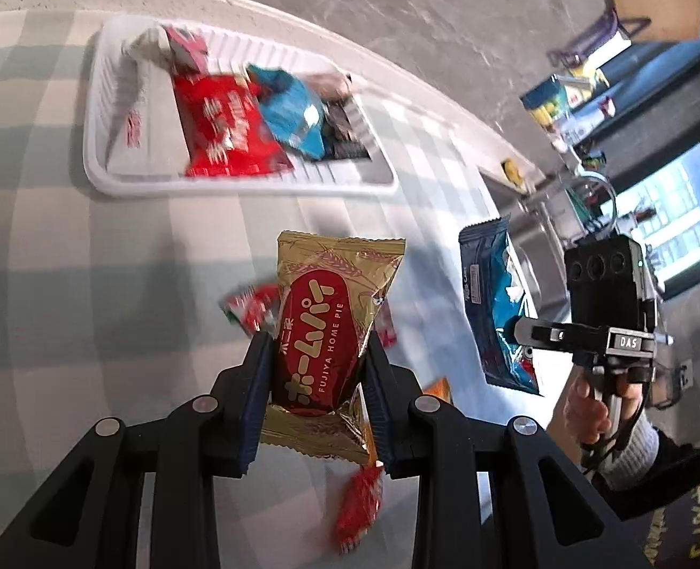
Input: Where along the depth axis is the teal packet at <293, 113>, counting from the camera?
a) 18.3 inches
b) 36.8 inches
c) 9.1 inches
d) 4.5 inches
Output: c
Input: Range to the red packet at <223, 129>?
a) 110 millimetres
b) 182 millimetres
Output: b
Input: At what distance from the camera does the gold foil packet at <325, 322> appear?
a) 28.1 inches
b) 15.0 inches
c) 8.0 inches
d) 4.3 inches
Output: d
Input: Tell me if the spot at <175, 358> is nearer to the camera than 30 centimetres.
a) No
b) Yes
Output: b
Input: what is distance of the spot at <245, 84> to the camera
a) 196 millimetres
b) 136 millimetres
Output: a
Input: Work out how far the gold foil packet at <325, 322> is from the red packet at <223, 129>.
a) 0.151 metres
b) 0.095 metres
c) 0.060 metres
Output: a
